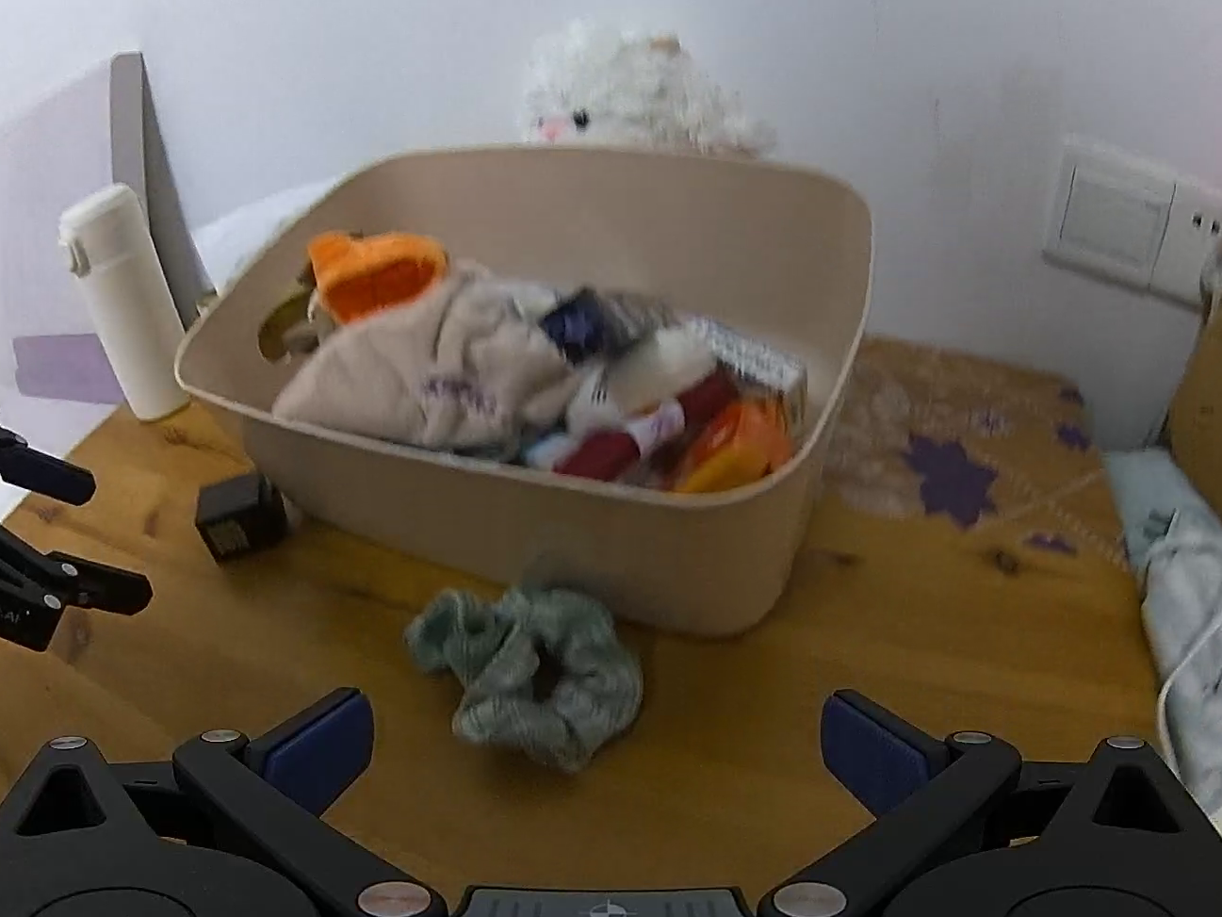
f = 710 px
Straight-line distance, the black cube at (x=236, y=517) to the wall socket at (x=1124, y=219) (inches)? 22.5 inches
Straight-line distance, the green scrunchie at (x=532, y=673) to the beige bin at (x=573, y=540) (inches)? 1.9 inches
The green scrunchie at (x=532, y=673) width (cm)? 6.6 centimetres
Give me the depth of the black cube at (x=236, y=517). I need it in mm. 329 millimetres
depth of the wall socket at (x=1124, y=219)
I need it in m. 0.342 metres
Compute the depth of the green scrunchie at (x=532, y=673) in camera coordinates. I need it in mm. 240 millimetres
